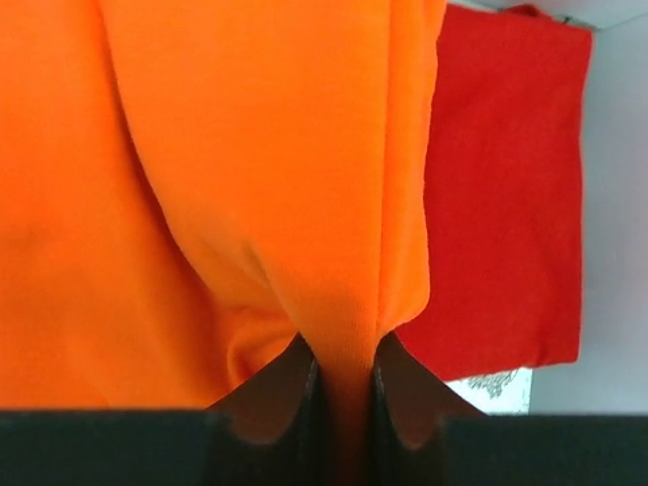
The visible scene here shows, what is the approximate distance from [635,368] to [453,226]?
0.471 ft

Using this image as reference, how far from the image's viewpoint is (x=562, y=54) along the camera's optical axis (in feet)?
0.99

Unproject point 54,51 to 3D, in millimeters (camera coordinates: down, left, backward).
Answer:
(-57, 81, -162)

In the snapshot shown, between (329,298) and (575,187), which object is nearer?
(329,298)

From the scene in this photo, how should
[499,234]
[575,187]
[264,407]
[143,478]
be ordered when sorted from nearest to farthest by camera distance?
[143,478] → [264,407] → [499,234] → [575,187]

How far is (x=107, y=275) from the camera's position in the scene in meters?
0.16

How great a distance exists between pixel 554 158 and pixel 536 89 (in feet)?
0.14

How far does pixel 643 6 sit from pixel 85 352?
338 mm

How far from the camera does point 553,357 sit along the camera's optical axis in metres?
0.32

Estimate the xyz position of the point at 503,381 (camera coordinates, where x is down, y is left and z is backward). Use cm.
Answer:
(8.7, -11.3, -32.5)

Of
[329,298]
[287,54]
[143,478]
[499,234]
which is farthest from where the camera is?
[499,234]

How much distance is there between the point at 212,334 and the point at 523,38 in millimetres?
242

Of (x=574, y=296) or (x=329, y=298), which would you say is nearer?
(x=329, y=298)

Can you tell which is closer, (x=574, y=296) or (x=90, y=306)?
(x=90, y=306)

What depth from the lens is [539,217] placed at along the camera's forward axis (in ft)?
1.00

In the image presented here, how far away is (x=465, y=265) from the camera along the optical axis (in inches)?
11.17

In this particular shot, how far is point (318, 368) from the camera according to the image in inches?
3.89

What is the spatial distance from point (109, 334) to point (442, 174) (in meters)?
0.18

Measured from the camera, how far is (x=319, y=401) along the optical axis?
0.09 m

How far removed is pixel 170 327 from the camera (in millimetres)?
151

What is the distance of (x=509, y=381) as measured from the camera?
12.90 inches

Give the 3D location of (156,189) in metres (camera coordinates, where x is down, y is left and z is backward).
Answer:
(-0.016, 0.049, -0.158)
